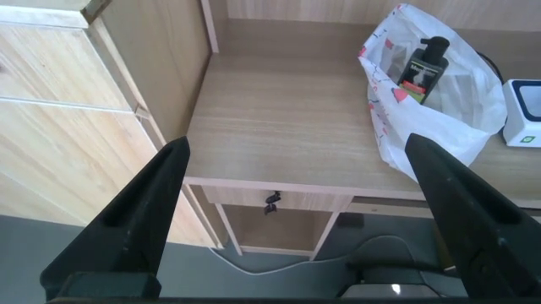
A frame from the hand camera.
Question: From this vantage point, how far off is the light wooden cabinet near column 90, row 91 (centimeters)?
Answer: 37.9

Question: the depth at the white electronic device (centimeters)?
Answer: 46.9

